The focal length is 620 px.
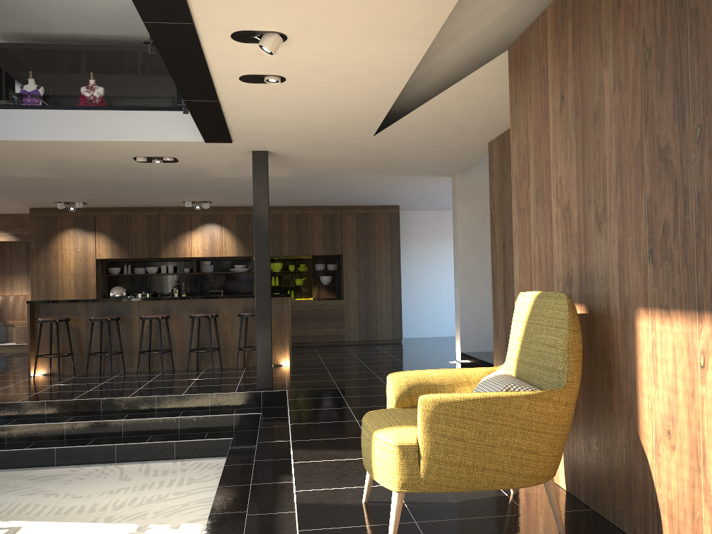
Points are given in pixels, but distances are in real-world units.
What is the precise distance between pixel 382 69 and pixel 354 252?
302 inches

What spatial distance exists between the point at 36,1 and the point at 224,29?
27.9 metres

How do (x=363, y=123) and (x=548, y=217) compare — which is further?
(x=363, y=123)

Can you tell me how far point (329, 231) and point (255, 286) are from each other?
5.15 meters

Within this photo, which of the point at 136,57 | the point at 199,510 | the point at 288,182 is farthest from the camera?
the point at 136,57

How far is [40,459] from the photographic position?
5970 mm

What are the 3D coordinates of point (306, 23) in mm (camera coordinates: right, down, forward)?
(-292, -1480, 3618)

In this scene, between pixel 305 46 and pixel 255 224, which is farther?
pixel 255 224

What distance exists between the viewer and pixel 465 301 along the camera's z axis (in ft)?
28.9

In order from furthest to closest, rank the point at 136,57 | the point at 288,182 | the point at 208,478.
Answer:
the point at 136,57, the point at 288,182, the point at 208,478

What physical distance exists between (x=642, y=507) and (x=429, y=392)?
111 centimetres

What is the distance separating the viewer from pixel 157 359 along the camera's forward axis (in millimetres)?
8739

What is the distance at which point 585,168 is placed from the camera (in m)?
3.08

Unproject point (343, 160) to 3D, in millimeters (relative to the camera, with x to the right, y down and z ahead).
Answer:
(-160, -1424, 7668)

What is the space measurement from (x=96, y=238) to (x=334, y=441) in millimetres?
8507

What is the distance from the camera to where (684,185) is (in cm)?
233

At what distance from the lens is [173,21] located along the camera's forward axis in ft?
11.6

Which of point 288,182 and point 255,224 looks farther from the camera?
point 288,182

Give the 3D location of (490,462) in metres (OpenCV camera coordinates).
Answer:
(0.57, 0.79, 2.63)

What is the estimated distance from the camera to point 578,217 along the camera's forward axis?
3163mm

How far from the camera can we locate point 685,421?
7.72 feet

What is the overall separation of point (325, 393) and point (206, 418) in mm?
1264

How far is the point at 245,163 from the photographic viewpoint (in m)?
7.70
